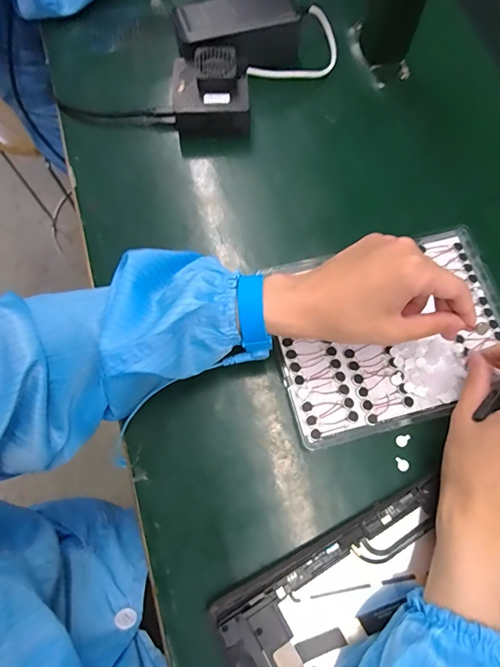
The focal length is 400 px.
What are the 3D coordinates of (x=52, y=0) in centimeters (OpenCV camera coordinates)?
(-21.9, -36.9, 48.4)

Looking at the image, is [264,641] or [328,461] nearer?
[264,641]

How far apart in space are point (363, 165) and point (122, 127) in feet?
0.848

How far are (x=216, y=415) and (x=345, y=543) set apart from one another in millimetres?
141

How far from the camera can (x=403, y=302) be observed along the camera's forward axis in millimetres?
271

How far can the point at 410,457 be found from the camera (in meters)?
0.326

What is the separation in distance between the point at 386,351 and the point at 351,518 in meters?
0.144

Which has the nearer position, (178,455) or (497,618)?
(497,618)

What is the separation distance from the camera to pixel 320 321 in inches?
11.35

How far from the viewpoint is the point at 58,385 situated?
32.5 centimetres

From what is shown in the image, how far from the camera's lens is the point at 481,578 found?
246 mm

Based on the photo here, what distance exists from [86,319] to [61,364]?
4.1 cm

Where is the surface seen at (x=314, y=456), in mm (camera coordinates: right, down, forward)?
(53, 102, 325)

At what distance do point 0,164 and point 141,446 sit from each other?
4.591ft

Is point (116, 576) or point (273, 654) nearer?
point (273, 654)

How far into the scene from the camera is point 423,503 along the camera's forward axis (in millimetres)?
301

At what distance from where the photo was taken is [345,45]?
19.40 inches

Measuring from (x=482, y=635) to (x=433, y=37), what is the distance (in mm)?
605

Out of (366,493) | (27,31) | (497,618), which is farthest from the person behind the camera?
(27,31)

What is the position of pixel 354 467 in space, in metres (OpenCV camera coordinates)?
(0.087, 0.111, 0.325)

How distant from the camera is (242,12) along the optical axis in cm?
44.0

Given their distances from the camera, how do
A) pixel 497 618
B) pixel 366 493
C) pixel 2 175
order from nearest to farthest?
pixel 497 618
pixel 366 493
pixel 2 175

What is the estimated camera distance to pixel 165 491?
1.050 feet
